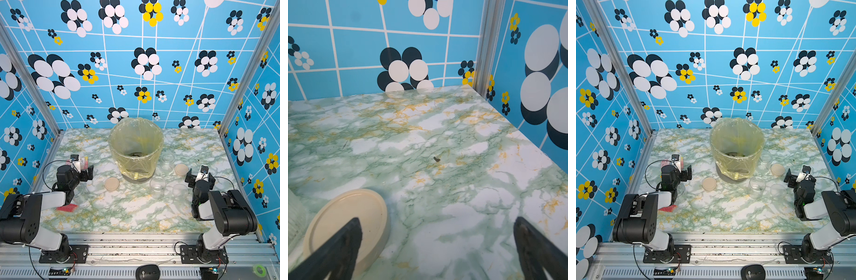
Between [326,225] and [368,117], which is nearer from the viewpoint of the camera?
[326,225]

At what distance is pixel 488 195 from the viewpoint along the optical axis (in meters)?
0.214

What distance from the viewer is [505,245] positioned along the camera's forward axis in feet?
0.553

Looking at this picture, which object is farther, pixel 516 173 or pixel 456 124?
pixel 456 124

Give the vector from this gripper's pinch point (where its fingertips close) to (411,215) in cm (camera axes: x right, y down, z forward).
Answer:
(-2.4, 3.7, 9.9)

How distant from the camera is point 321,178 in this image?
0.234m

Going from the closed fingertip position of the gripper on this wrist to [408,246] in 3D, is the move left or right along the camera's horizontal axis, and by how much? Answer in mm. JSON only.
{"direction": "left", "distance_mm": 25}

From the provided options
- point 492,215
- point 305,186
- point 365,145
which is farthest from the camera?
point 365,145

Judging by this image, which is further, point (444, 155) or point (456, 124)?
point (456, 124)

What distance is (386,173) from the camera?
0.241 meters

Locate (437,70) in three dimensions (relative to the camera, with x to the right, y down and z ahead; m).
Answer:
(0.030, -0.198, 0.474)

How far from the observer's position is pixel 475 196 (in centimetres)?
21.3

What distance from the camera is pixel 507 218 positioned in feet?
0.624

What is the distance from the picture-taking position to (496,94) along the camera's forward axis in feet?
1.520

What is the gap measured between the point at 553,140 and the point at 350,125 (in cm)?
41.9

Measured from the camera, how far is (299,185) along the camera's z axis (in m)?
0.226

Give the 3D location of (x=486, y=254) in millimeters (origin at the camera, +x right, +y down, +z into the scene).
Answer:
(61, 111, 163)

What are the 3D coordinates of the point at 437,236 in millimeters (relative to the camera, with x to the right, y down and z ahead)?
(11, 101, 176)

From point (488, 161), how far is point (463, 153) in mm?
42

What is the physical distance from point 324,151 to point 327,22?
281mm

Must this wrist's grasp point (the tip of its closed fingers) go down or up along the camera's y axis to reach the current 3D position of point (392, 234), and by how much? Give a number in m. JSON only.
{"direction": "down", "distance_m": 0.050}

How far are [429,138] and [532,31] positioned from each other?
0.988ft

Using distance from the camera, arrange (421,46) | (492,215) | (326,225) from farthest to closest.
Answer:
1. (421,46)
2. (492,215)
3. (326,225)

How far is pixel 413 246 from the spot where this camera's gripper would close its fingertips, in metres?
0.095

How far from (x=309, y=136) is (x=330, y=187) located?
0.142 metres

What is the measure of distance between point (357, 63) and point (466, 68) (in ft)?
1.053

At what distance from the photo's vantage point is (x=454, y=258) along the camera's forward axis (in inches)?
6.31
